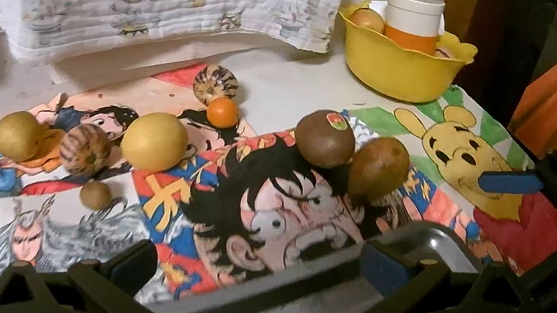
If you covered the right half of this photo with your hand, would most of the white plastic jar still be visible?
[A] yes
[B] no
[B] no
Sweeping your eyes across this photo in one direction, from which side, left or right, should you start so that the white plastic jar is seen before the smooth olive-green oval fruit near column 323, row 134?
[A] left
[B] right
[B] right
